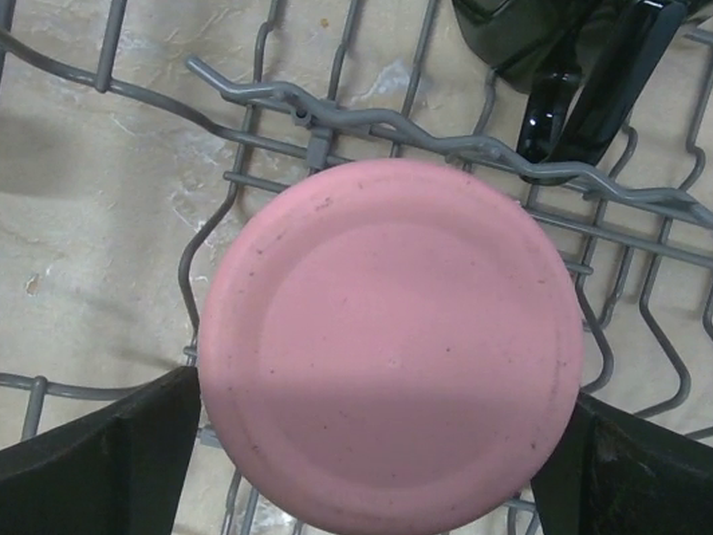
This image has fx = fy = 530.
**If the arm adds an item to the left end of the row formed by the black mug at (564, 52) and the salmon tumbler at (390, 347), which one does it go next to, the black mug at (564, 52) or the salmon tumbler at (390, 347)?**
The salmon tumbler.

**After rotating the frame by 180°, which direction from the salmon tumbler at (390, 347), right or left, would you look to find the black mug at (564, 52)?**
Left.

